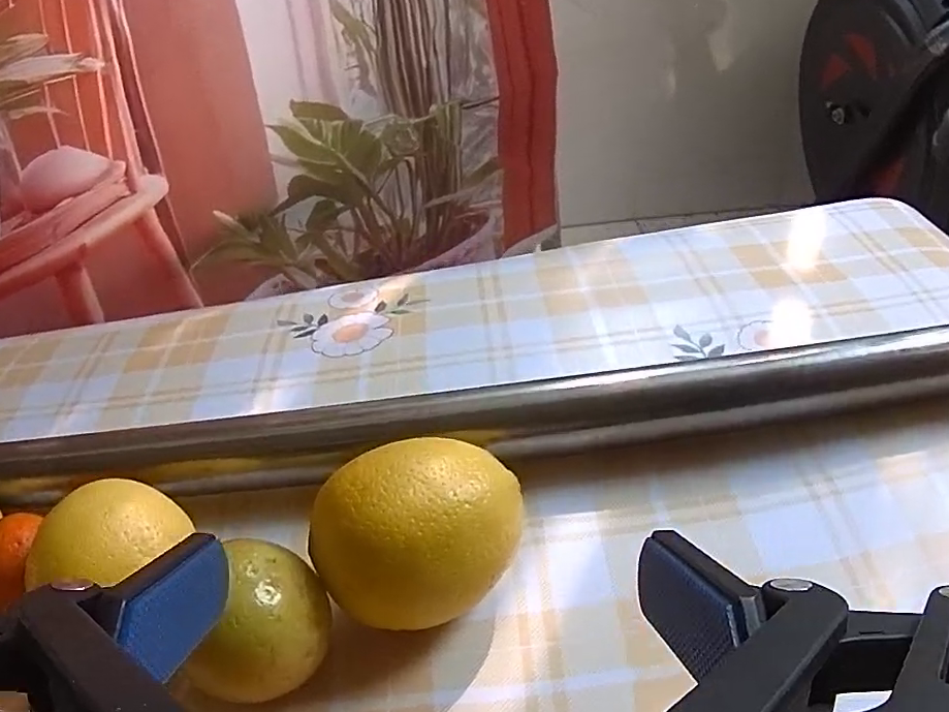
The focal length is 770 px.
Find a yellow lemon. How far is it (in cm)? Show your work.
Location: (417, 523)
Opposite edges: (310, 534), (518, 534)
Size in pixels = 518 - 310 = 208 px
Physical size ≈ 5.8 cm
Distance from the camera = focal length * physical size / size in pixels = 770 * 5.8 / 208 = 21.5 cm
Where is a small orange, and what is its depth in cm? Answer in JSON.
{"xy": [4, 542], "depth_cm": 22.9}
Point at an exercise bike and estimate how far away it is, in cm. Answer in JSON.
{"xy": [917, 103], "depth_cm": 80.3}
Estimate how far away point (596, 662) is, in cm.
20.5
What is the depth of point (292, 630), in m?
0.193
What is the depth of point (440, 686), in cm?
20.7
